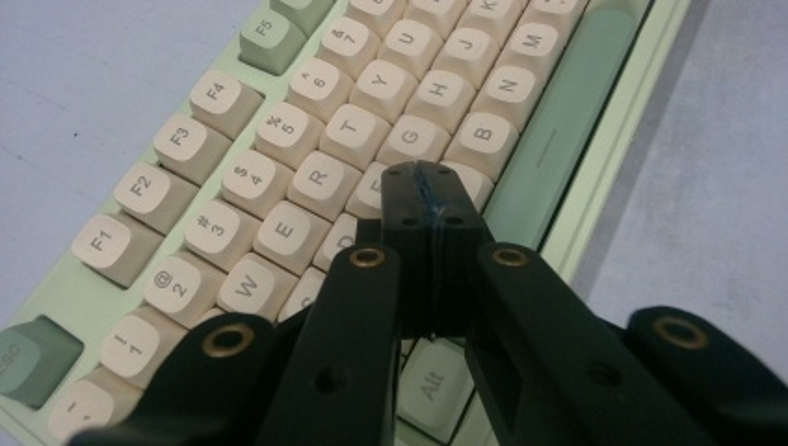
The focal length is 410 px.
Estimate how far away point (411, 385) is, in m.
0.098
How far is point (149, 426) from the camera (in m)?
0.048
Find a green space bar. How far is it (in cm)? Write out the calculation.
Pixel: (560, 131)
Edges: (535, 111), (588, 134)
Size in pixels = √((588 − 535)² + (134 − 111)²) = 58 px
Real size ≈ 1.7 cm
Distance = focal length × real size ÷ size in pixels = 410 × 1.7 ÷ 58 = 12.0 cm
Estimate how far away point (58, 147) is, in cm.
18.7
